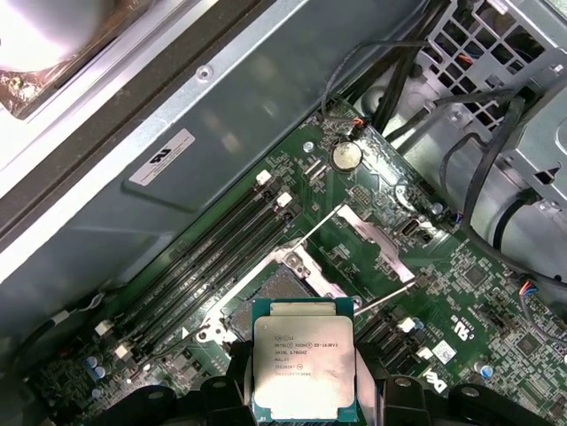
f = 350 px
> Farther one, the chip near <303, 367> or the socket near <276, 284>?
The socket
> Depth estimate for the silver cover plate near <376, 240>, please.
Around 24.6 cm
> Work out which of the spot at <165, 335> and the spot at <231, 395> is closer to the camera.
The spot at <231, 395>
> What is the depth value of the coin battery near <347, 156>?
Around 24.6 cm
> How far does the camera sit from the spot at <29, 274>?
Around 13.9 cm
